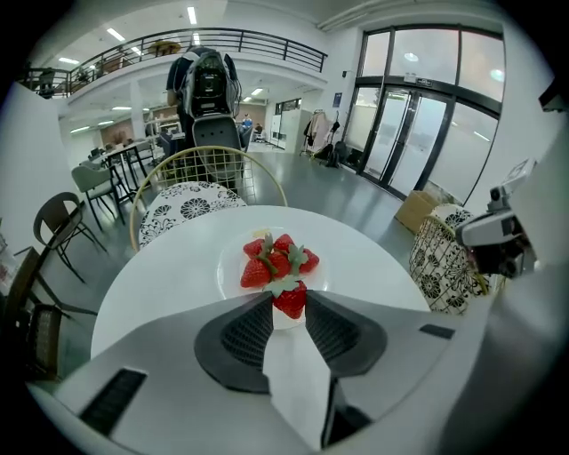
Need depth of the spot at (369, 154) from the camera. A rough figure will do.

3.09 m

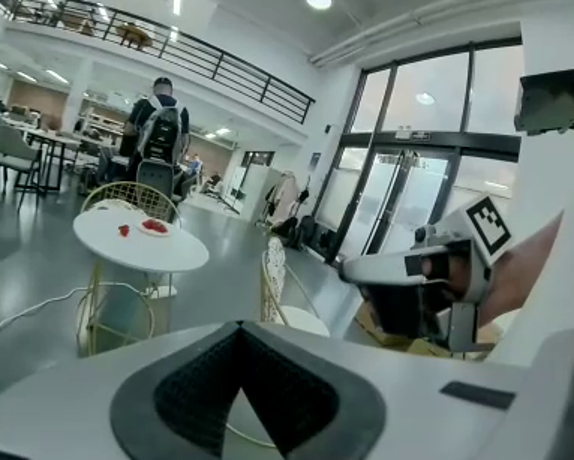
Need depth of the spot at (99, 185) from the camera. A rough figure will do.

1.87 m

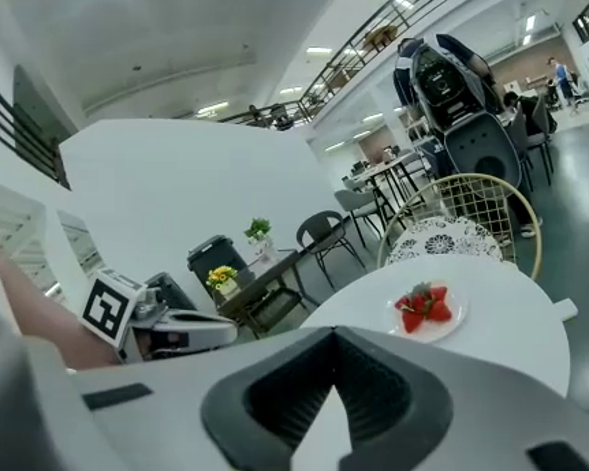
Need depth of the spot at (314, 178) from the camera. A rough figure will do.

3.92 m

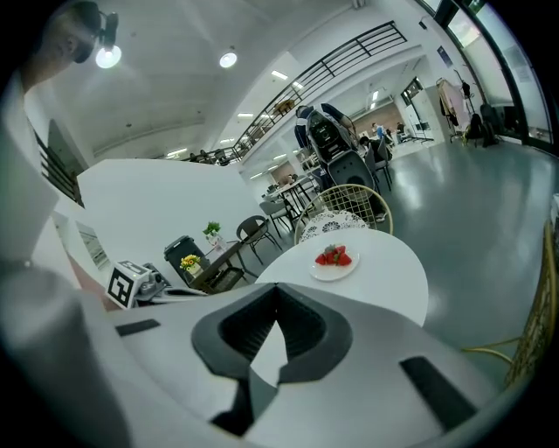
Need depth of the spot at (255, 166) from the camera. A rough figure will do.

5.67 m

